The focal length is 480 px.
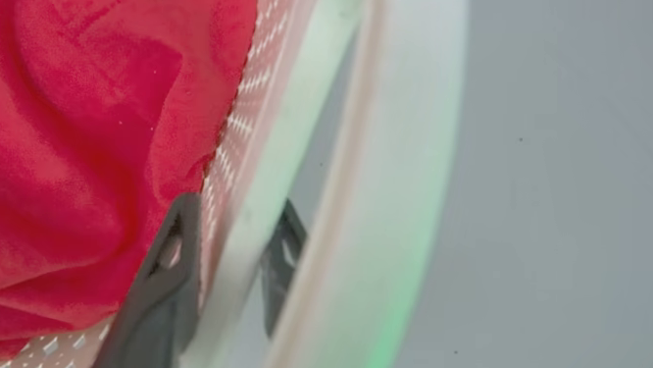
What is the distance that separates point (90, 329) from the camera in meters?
0.169

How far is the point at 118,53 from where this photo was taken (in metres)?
0.152

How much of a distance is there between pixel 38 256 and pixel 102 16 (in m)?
0.081

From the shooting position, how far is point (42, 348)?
0.161 metres

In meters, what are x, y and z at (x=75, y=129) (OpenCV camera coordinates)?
(-0.084, -0.019, 0.152)

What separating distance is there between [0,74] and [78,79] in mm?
24

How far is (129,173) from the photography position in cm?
16.3

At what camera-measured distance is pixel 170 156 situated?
158mm

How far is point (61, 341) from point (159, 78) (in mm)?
103

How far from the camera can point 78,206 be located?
0.151 m

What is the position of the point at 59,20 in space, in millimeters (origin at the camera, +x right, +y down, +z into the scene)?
(-86, -54, 144)

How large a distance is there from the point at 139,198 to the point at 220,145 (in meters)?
0.036

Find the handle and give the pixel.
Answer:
[411,127]

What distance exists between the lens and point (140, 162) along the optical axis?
163mm

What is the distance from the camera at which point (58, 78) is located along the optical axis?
146mm
